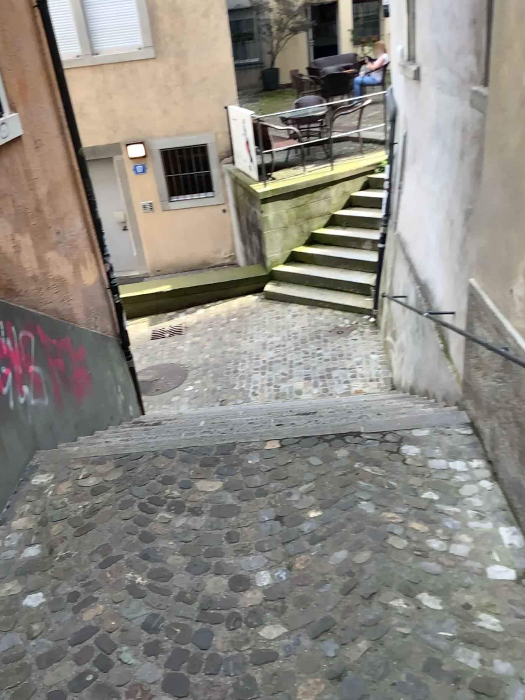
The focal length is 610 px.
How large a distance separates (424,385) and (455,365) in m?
0.85

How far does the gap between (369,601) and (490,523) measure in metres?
0.66

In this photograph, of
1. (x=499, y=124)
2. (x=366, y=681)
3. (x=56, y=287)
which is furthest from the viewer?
(x=56, y=287)

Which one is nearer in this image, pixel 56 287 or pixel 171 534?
pixel 171 534

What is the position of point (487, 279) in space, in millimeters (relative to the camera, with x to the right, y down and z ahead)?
(964, -303, 2606)

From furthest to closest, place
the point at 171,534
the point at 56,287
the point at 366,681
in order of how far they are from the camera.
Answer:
the point at 56,287 → the point at 171,534 → the point at 366,681

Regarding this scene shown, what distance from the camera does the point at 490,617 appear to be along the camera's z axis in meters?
2.17

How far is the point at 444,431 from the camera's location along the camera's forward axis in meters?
3.21

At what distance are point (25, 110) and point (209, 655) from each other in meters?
3.31

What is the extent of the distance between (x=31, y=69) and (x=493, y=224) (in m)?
3.00

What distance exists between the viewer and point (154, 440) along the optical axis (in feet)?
11.3

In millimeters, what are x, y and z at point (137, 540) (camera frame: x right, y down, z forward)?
(-560, 853, 2731)

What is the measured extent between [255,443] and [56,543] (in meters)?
1.13

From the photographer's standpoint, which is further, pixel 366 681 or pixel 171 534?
pixel 171 534

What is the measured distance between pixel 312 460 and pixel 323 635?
3.49ft

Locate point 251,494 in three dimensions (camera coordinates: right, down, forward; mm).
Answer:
(-50, 701, 2953)

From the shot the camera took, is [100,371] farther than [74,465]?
Yes

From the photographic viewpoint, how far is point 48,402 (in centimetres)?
374

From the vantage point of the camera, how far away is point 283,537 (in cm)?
265

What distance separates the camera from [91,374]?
4.42 meters

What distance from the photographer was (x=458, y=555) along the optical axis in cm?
245

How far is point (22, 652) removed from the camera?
225 cm

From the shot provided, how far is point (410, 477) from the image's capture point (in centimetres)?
292
